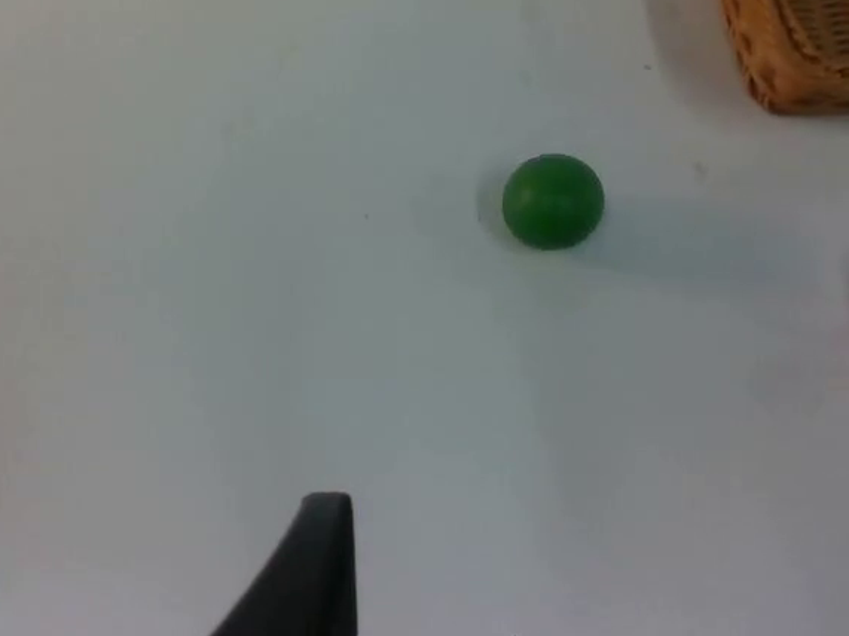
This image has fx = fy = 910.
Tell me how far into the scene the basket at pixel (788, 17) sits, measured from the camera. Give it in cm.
42 centimetres.
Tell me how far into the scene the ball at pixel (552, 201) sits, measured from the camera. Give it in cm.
39 centimetres.
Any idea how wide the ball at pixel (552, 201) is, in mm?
44 millimetres.
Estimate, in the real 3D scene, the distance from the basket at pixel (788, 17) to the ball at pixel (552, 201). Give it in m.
0.15 metres.
